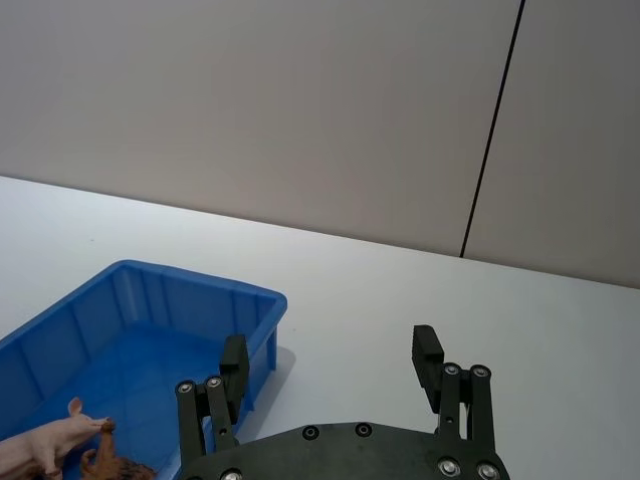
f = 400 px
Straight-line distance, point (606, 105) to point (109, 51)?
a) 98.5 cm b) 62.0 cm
b

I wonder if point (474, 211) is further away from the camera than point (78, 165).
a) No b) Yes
a

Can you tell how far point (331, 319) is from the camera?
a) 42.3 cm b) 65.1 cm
a

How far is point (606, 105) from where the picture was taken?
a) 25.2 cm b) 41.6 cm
b

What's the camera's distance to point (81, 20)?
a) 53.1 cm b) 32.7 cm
a

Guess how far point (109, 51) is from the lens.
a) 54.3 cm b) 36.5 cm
a

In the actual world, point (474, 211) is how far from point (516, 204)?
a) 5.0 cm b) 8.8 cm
a

